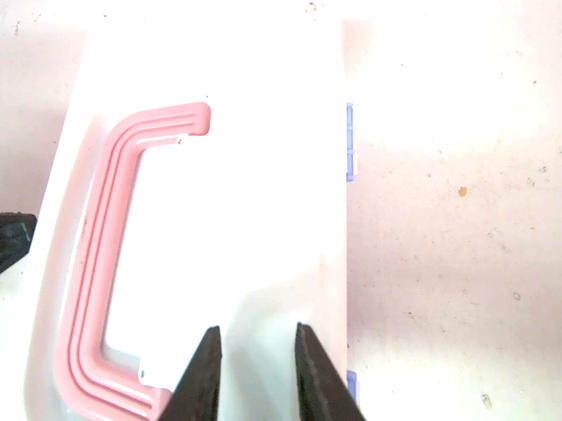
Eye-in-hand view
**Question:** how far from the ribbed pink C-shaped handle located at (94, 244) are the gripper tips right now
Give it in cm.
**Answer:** 7.9 cm.

